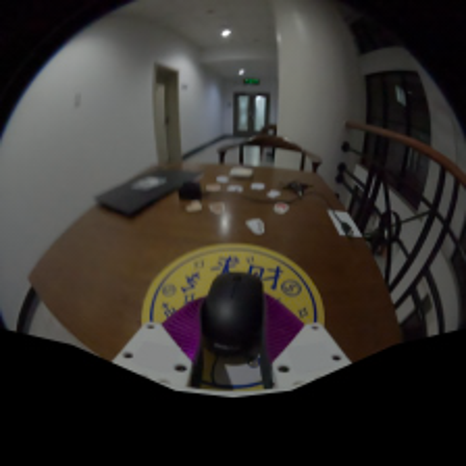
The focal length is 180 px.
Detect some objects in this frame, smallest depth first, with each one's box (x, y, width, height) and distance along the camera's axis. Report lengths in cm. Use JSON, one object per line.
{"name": "yellow round mat", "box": [141, 243, 184, 148], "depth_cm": 24.2}
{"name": "black cable", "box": [308, 191, 46, 46], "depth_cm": 32.3}
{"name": "white card", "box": [245, 218, 19, 17], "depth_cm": 34.2}
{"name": "white card", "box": [329, 210, 33, 27], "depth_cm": 36.6}
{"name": "white sticker", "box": [275, 202, 14, 12], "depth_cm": 39.6}
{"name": "white sticker", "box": [210, 202, 15, 12], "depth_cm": 40.2}
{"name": "small black box", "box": [179, 181, 23, 19], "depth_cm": 42.0}
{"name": "black laptop", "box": [96, 169, 106, 47], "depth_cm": 42.9}
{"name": "white card", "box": [131, 177, 35, 14], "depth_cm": 50.4}
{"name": "wooden chair", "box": [216, 133, 106, 40], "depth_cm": 121.0}

